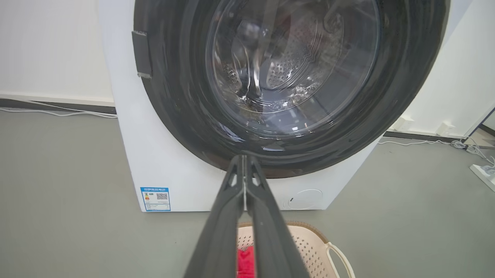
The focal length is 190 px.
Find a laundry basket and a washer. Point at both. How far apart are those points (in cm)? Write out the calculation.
Laundry basket: pixel (313, 245), depth ~ 38.2 cm
Washer: pixel (275, 80), depth ~ 36.1 cm
Difference in the image plane ~ 34.5 cm
Depth difference = 38.2 - 36.1 = 2.1 cm
Total distance = sqrt(difference in the image plane**2 + depth difference**2) = sqrt(34.5**2 + 2.1**2) = 34.6 cm
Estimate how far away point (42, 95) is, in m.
0.88
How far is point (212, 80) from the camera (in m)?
0.32
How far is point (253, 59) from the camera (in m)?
0.33
